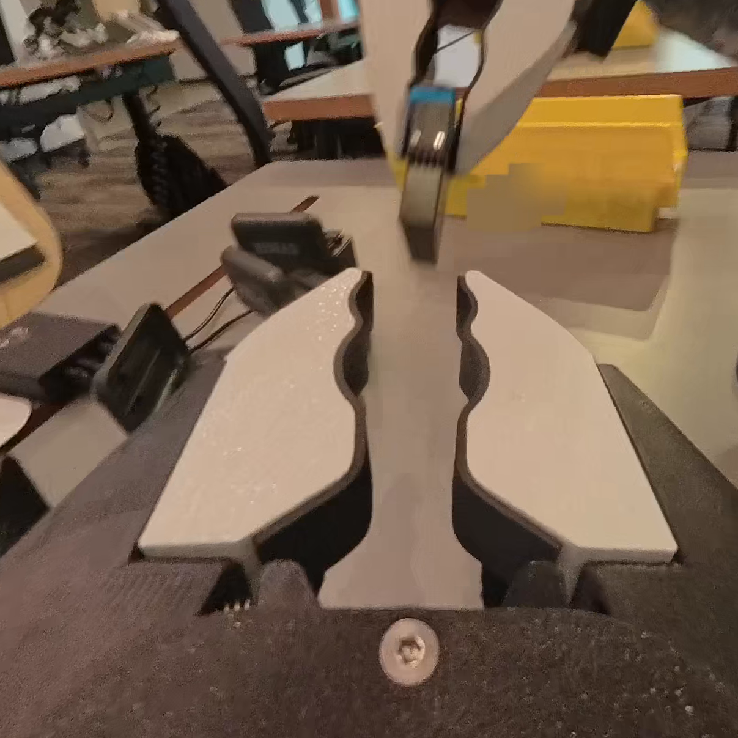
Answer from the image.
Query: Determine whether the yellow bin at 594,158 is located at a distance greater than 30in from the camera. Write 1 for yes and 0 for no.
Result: 0
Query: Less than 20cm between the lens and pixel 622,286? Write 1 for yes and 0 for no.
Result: 0
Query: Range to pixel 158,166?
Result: roughly 221.0cm
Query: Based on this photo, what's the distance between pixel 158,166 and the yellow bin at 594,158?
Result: roughly 225.3cm
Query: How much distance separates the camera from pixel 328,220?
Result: roughly 57.4cm
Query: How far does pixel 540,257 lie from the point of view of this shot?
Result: roughly 42.7cm
